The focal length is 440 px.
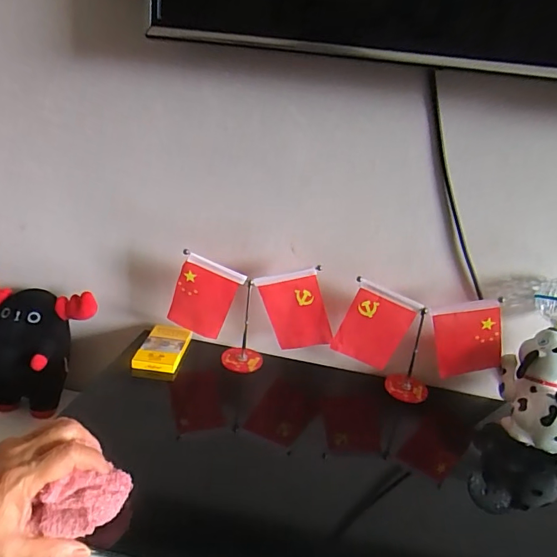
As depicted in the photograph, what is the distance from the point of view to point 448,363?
1.889ft

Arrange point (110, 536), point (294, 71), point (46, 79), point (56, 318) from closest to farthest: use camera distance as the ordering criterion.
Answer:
point (110, 536)
point (294, 71)
point (46, 79)
point (56, 318)

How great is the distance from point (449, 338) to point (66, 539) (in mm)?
465

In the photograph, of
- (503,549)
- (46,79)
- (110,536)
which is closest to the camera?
(110,536)

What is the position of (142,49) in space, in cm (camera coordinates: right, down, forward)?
(-15.7, -26.4, 50.2)

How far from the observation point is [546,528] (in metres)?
0.71

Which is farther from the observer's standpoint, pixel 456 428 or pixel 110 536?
pixel 456 428

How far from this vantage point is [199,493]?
2.570 feet

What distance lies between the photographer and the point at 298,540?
0.79 m

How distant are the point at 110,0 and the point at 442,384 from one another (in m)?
0.64

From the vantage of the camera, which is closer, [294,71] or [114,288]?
[294,71]

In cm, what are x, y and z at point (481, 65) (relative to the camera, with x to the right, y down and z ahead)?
(20.8, -21.9, 44.6)

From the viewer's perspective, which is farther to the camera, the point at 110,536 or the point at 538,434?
the point at 538,434

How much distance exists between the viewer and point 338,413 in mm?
647

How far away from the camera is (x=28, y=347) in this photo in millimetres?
621

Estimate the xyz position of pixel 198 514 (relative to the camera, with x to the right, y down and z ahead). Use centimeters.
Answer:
(-14.5, 43.0, 79.3)

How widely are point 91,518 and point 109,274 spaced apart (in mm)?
390

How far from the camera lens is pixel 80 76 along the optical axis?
56.7cm

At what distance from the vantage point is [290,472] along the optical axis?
771mm

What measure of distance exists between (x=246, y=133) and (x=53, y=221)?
1.045 feet

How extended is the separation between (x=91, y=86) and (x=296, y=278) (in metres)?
0.37

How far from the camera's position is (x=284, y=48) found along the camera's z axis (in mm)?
461

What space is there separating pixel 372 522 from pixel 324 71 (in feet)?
2.39
